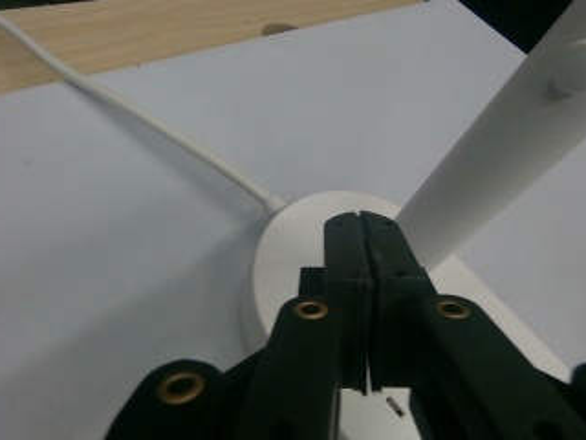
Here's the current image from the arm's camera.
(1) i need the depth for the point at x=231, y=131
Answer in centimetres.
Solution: The point at x=231, y=131 sits about 23.4 centimetres away.
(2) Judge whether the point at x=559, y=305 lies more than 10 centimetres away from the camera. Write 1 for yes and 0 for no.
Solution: 1
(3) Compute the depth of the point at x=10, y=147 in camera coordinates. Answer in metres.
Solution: It's about 0.189 metres away.
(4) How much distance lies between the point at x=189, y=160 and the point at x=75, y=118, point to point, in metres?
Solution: I get 0.059 metres.
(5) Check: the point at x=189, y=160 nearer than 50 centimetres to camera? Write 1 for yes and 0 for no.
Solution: 1
